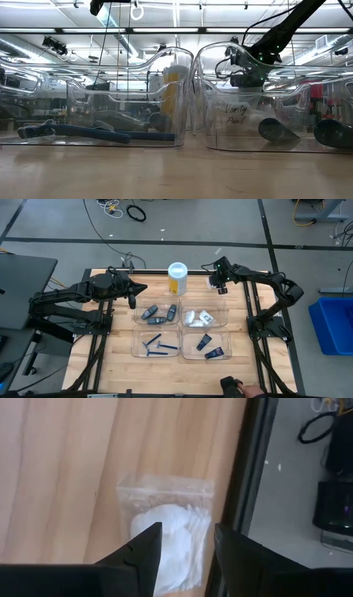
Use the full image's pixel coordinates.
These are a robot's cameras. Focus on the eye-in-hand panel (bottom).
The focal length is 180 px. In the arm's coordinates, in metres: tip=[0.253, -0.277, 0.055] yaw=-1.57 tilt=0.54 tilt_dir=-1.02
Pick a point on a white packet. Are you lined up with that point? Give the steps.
White packet: pixel (168, 535)
Spot straight below the gripper: (157, 514)
Error right in the image ≈ 0.010 m
Error up in the image ≈ -0.021 m
Image right, in the arm's axes = (cos(yaw), sin(yaw)) = (cos(-1.57), sin(-1.57)) = (0.001, -1.000)
Image up, in the arm's axes = (-sin(yaw), cos(yaw)) = (1.000, 0.001)
Move = error right × image right + error up × image up = 0.010 × (0.001, -1.000) + (-0.021) × (1.000, 0.001) = (-0.021, -0.010) m
Target = tip + move = (0.253, -0.277) + (-0.021, -0.010) = (0.232, -0.287) m
Distance to move = √((-0.021)² + (-0.010)²) = 0.023 m
Lined up (within 0.02 m)? 0.023 ≥ 0.02, so no
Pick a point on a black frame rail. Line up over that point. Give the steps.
Black frame rail: pixel (250, 481)
Spot straight below the gripper: (157, 514)
Error right in the image ≈ 0.100 m
Error up in the image ≈ 0.030 m
Image right, in the arm's axes = (cos(yaw), sin(yaw)) = (cos(-1.57), sin(-1.57)) = (0.001, -1.000)
Image up, in the arm's axes = (-sin(yaw), cos(yaw)) = (1.000, 0.001)
Move = error right × image right + error up × image up = 0.100 × (0.001, -1.000) + 0.030 × (1.000, 0.001) = (0.030, -0.100) m
Target = tip + move = (0.253, -0.277) + (0.030, -0.100) = (0.283, -0.377) m
Distance to move = √(0.030² + (-0.100)²) = 0.104 m
Lined up to begin with (within 0.02 m)? 0.104 ≥ 0.02, so no
